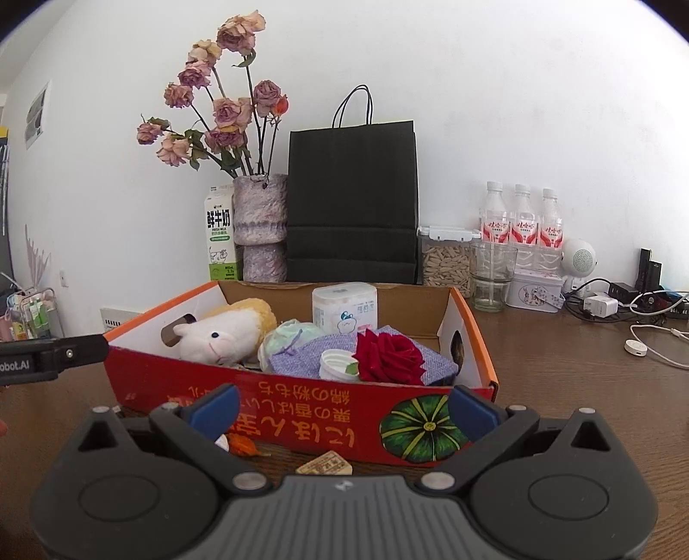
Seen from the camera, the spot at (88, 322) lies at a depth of 114.0 cm.
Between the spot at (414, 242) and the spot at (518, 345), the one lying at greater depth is the spot at (414, 242).
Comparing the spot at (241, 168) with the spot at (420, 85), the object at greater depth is the spot at (241, 168).
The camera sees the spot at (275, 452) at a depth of 21.4 cm.
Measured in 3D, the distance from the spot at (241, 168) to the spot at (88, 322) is 115.1 cm.
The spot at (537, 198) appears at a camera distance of 54.2 cm.
